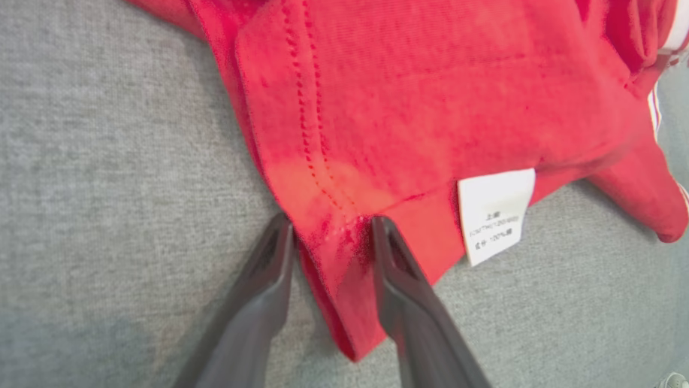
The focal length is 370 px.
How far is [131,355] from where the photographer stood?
75 mm

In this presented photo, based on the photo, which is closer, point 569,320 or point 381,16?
point 381,16

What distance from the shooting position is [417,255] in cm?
11.7

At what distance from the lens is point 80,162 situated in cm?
7.6

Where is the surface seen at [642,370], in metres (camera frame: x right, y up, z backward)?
(0.162, -0.096, -0.199)

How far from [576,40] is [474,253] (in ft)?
0.230

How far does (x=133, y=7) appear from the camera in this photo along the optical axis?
0.292 ft

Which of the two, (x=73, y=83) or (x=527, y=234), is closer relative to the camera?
(x=73, y=83)

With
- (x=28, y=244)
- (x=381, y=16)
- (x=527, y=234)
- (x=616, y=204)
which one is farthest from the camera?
(x=616, y=204)

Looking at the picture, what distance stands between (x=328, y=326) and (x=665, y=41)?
226 mm

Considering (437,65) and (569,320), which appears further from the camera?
(569,320)

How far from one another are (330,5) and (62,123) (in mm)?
65

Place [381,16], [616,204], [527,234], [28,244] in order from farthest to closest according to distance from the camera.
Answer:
[616,204]
[527,234]
[381,16]
[28,244]

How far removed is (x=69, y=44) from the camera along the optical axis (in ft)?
0.261

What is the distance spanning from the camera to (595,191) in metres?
0.188

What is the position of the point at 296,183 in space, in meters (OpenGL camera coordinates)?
(-0.013, 0.003, -0.100)

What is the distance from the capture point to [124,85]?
0.084m

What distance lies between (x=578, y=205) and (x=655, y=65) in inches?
3.97

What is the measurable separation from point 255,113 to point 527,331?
0.131 metres

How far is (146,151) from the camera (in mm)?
84

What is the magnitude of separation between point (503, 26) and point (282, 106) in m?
0.064

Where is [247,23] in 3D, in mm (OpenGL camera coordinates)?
(-22, 39, -84)

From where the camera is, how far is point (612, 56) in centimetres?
18.9
